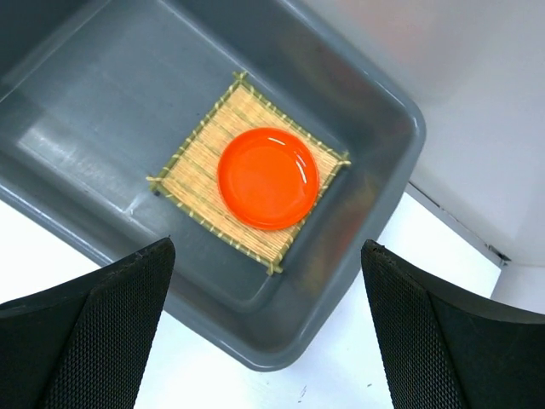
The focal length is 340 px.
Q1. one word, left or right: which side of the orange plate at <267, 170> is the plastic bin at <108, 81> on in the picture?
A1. left

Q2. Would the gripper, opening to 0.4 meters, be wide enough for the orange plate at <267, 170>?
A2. Yes

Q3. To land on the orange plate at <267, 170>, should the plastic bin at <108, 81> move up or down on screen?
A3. down

